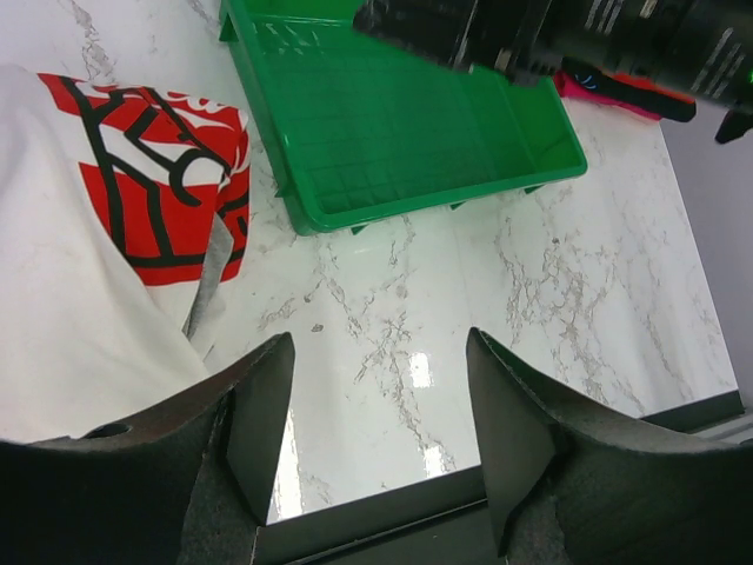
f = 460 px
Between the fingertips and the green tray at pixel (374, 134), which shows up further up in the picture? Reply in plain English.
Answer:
The green tray at pixel (374, 134) is further up in the picture.
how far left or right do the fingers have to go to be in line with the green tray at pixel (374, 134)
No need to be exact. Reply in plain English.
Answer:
6 millimeters to the left, approximately.
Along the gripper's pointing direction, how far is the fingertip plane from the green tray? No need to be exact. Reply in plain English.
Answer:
Approximately 332 millimeters.
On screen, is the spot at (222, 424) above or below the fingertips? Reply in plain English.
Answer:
In the picture, the spot at (222, 424) is below the fingertips.
